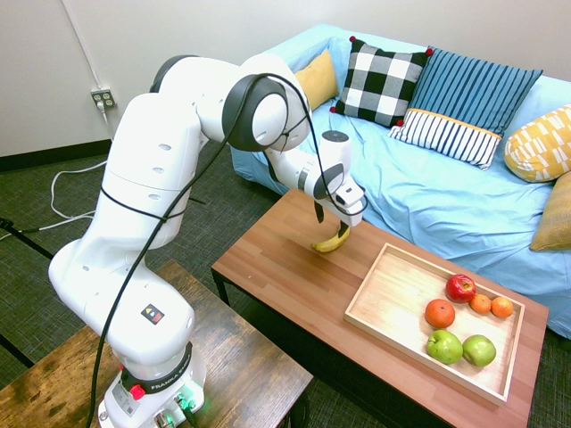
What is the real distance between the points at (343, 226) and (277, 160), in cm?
31.0
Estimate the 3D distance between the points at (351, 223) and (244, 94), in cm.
60.3
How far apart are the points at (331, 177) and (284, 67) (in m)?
0.334
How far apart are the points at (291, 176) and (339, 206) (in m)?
0.200
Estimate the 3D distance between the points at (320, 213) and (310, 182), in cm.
28.3
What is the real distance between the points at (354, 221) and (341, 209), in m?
0.050
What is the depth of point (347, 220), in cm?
100.8
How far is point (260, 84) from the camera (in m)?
0.492
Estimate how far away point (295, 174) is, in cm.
87.5
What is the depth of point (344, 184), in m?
0.962
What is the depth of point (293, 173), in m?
0.879
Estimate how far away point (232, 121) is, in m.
0.478
